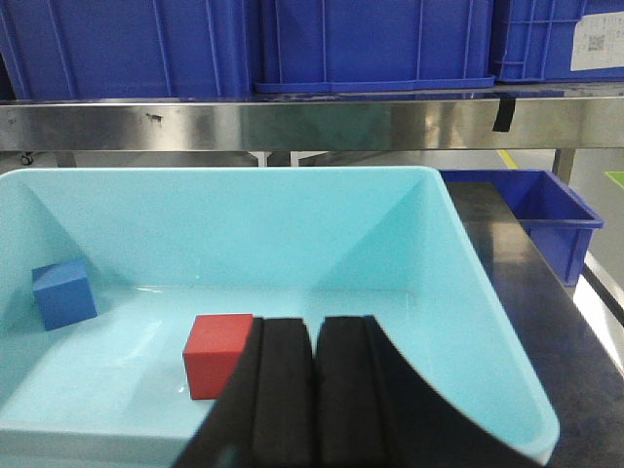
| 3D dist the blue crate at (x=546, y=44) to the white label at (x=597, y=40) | 7.0 cm |
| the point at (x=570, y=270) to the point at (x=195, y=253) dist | 98.4 cm |
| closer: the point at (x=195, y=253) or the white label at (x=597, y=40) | the point at (x=195, y=253) |
